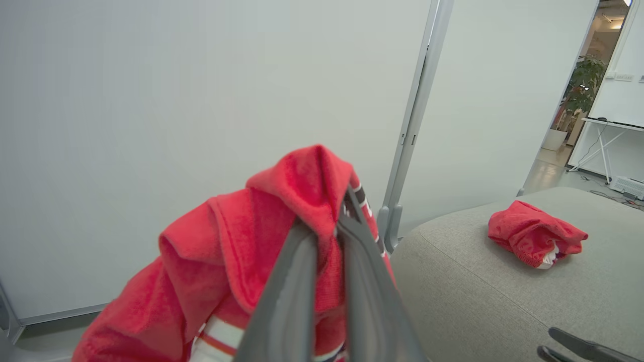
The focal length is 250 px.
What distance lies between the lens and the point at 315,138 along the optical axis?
0.632 meters

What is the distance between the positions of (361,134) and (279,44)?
322 millimetres

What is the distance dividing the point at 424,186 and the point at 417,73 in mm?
415

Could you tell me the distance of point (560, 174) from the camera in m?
3.135

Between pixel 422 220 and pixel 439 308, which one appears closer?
pixel 439 308

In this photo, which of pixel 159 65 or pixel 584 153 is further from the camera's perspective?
pixel 584 153

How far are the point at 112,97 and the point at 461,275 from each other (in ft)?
2.329

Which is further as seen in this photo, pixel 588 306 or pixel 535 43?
pixel 535 43

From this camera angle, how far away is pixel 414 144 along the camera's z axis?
816 mm

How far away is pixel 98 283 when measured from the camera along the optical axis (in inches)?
20.21

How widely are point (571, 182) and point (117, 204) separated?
13.786 ft

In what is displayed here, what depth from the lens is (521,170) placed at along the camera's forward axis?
1251mm

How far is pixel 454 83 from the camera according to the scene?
792 millimetres

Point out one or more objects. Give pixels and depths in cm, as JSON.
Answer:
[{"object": "garment", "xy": [241, 252], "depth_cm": 9.6}, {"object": "seat", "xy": [463, 282], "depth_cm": 45.2}]

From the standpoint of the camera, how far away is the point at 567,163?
3287 millimetres

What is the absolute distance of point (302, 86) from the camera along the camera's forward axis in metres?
0.566

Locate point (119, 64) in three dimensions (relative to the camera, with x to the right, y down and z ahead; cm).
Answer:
(-34.1, -18.3, 39.7)

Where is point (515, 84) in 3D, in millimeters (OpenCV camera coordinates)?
(767, -351, 946)
